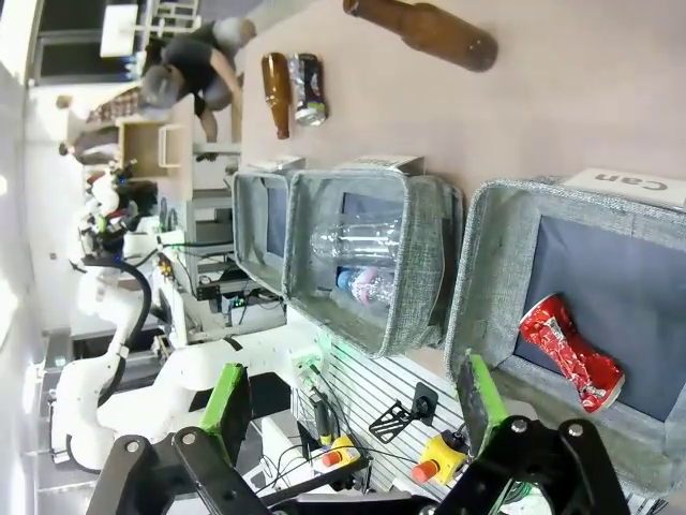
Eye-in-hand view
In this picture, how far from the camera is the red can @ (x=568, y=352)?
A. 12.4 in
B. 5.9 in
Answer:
A
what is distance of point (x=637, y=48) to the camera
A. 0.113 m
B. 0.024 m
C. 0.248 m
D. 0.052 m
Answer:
C
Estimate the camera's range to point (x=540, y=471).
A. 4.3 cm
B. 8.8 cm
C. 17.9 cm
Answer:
B
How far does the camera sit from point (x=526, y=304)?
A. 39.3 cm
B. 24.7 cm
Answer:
A
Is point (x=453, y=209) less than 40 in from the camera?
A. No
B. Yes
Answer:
B
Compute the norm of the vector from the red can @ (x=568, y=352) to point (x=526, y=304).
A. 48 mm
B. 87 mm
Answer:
B
